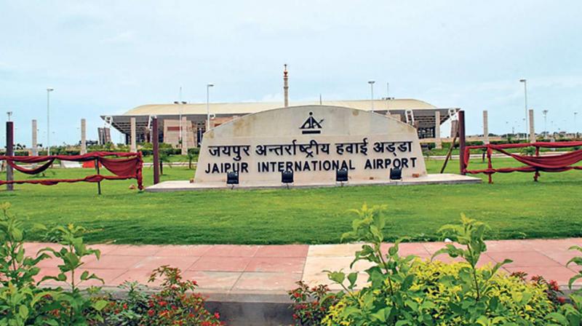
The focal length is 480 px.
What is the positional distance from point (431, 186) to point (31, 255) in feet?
36.6

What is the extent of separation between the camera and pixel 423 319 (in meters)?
2.85

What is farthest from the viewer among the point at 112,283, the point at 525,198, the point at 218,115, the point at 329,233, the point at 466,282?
the point at 218,115

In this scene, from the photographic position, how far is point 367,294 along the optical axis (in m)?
3.00

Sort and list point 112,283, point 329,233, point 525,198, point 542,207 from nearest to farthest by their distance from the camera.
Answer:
point 112,283 < point 329,233 < point 542,207 < point 525,198

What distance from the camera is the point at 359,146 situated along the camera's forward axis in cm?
1686

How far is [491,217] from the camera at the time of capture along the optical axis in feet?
26.7

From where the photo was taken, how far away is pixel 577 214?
27.0 feet

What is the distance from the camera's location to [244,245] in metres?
6.70

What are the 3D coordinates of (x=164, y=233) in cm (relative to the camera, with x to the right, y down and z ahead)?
(-196, 110, 746)

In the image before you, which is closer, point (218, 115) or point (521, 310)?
point (521, 310)

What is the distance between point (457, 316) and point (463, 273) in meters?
0.32

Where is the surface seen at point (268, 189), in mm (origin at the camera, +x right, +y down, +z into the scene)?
(-700, 837, 15125)

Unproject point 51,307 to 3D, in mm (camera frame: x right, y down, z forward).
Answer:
(-1588, 957, 3178)

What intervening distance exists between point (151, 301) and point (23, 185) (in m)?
17.7

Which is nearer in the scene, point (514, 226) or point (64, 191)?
point (514, 226)

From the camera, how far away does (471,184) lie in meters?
14.8

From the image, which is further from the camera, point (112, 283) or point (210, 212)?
point (210, 212)

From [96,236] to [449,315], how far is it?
5.88 metres

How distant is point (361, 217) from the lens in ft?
9.95

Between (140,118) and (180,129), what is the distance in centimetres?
1323

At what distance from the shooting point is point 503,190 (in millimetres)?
12742

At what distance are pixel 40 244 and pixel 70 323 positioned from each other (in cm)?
454
